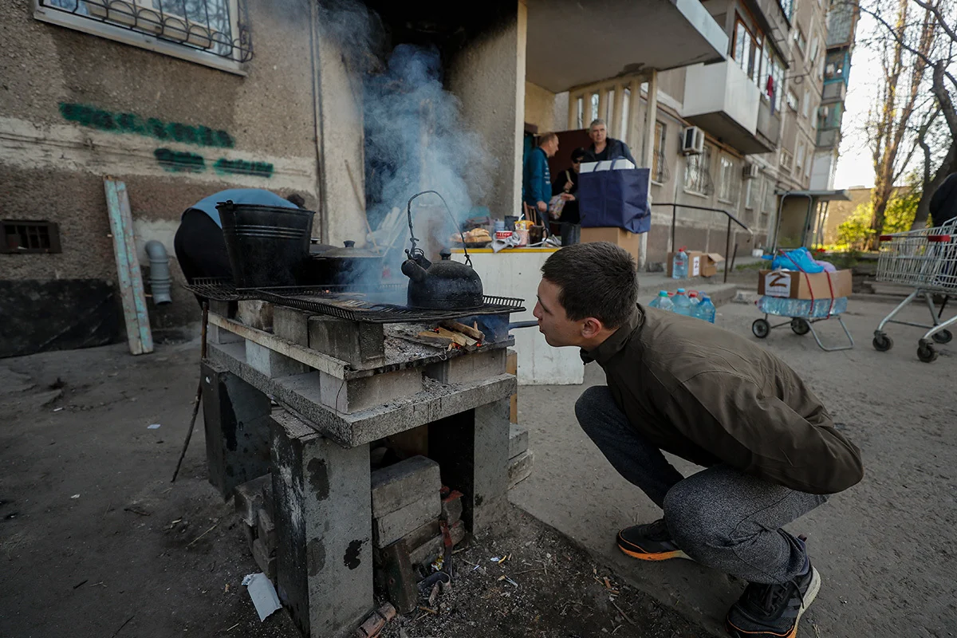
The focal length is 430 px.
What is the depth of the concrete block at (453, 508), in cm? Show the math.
Endpoints: (451, 490), (451, 525)
Actual size: about 15.7 cm
Size in the image = 525 - 490 = 35 px
Depth = focal length * actual size / size in the image = 430 * 15.7 / 35 = 192.9 cm
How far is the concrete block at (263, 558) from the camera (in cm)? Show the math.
Endpoints: (255, 538), (274, 583)
Actual size: about 19.2 cm
Size in the image = sqrt((274 - 255)^2 + (583 - 538)^2) = 49 px
Depth = focal length * actual size / size in the image = 430 * 19.2 / 49 = 168.5 cm
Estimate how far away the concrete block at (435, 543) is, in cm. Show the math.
Endpoints: (409, 554), (463, 525)
Actual size: about 25.8 cm
Size in the image = sqrt((463 - 409)^2 + (554 - 525)^2) = 61 px
Depth = focal length * actual size / size in the image = 430 * 25.8 / 61 = 181.9 cm
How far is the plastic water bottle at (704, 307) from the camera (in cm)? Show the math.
Endpoints: (704, 292), (695, 317)
Actual size: about 30.8 cm
Size in the image = sqrt((704 - 695)^2 + (317 - 292)^2) = 27 px
Depth = focal length * actual size / size in the image = 430 * 30.8 / 27 = 490.5 cm
